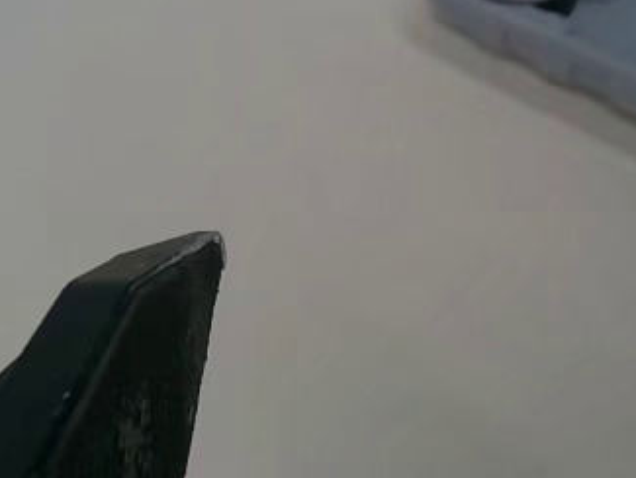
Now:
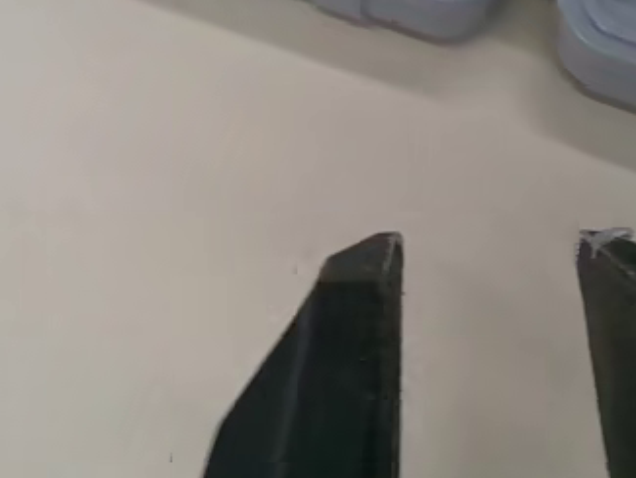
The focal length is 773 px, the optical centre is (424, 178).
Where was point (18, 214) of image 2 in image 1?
[386, 203]
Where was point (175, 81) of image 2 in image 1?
[502, 139]
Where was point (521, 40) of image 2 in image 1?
out of view
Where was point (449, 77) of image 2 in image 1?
out of view
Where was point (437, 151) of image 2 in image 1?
out of view
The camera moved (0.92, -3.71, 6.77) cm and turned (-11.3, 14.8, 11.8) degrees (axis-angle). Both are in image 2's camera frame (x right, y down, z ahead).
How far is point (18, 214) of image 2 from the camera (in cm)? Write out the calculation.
Match in image 1: (386, 203)
Lens distortion: small
With the camera's turn undone = (386, 203) rotated by (11.3, -14.8, -11.8) degrees = (168, 76)
Disparity in x = 168 - 18 = 150 px
Pixels from centre = 168 - 424 = -256 px
Depth = (focal length × move right - pixels from centre × move ahead) / disparity = (773 × 0.92 - (-256) × 6.77) / 150 = (711.16 - (-1733.12)) / 150 = 2444.28 / 150 = 16.3 cm
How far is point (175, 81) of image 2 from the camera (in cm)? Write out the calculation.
Match in image 1: (502, 139)
Lens distortion: small
With the camera's turn undone = (502, 139) rotated by (11.3, -14.8, -11.8) degrees = (275, -13)
Disparity in x = 275 - 175 = 100 px
Pixels from centre = 275 - 424 = -149 px
Depth = (focal length × move right - pixels from centre × move ahead) / disparity = (773 × 0.92 - (-149) × 6.77) / 100 = (711.16 - (-1008.73)) / 100 = 1719.89 / 100 = 17.2 cm
